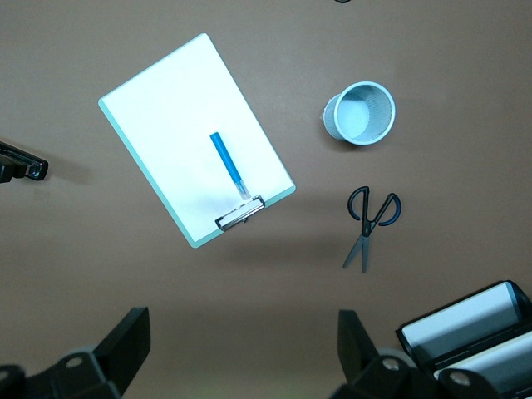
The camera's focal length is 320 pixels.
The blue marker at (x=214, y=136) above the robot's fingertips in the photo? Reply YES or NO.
YES
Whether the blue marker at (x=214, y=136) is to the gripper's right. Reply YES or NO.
NO
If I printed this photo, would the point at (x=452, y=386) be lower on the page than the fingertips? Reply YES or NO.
YES
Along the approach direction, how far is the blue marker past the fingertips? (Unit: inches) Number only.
16
